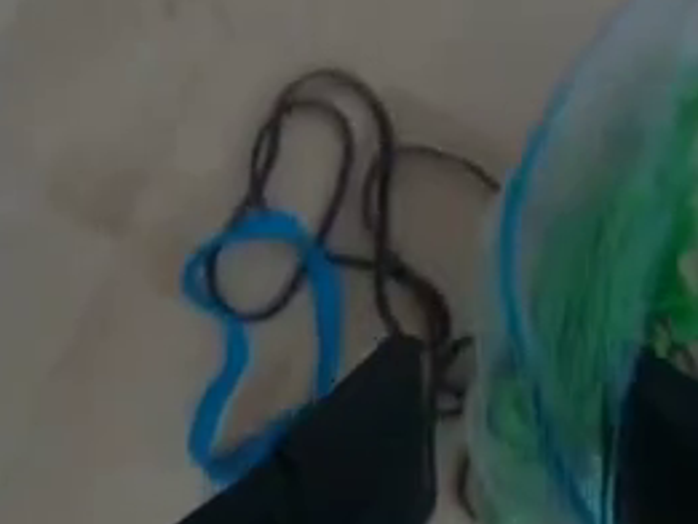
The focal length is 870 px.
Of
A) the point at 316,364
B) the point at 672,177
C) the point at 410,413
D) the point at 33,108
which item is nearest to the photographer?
the point at 410,413

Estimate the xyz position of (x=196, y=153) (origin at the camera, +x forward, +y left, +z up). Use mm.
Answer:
(215, 37, 27)

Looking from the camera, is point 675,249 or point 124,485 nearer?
point 124,485

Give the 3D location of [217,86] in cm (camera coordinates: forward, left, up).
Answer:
(21.7, 3.2, 4.3)

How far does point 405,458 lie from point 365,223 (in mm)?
152

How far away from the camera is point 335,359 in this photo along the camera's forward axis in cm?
22.7

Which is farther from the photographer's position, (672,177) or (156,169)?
(672,177)

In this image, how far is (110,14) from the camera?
0.684 feet

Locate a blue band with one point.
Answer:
[263,319]

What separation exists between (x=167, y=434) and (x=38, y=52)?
94mm

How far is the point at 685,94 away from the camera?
259 millimetres

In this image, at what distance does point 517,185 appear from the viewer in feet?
0.795

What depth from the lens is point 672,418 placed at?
0.252 feet

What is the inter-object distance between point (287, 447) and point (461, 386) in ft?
0.552

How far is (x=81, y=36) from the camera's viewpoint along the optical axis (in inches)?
8.15

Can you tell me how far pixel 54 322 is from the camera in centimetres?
20.7

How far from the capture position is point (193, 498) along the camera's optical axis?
0.218m

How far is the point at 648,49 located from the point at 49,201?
0.174m
